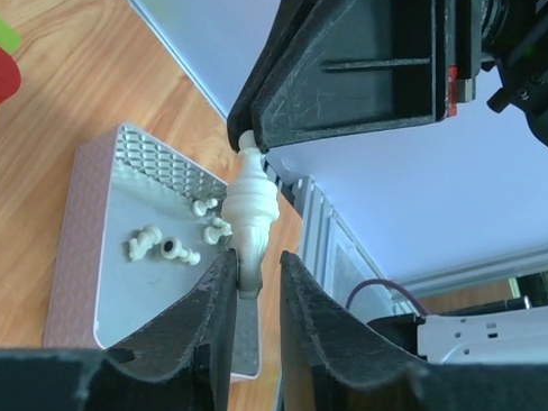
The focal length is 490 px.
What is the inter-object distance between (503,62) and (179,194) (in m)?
0.295

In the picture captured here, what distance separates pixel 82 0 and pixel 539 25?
1.218 ft

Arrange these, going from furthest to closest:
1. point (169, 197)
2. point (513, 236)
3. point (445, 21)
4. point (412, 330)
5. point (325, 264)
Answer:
point (513, 236) > point (325, 264) > point (412, 330) > point (169, 197) > point (445, 21)

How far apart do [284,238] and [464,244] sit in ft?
1.150

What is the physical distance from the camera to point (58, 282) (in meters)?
0.319

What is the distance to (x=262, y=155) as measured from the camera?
0.154 meters

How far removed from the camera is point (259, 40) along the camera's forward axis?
1.939 feet

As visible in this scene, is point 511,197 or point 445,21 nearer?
point 445,21

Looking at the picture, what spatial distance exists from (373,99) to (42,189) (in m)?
0.255

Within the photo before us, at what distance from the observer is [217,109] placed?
1.963 ft

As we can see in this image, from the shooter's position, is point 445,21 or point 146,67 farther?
point 146,67

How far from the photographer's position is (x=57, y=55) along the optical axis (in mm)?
389

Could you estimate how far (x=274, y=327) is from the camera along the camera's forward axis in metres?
0.534

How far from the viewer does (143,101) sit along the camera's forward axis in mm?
462

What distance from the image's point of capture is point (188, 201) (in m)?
0.466

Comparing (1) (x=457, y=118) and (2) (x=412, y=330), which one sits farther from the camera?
(1) (x=457, y=118)

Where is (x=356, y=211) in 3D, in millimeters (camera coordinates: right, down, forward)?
(131, 10, 784)

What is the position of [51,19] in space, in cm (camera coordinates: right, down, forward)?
(-18.4, -15.4, 39.4)

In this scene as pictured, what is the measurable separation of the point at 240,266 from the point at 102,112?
1.056 feet

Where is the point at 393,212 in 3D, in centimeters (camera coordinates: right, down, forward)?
(18.9, 1.1, 77.5)

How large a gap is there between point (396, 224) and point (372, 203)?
0.194 feet

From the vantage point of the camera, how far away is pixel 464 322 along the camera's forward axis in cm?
45.5

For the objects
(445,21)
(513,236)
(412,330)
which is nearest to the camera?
(445,21)
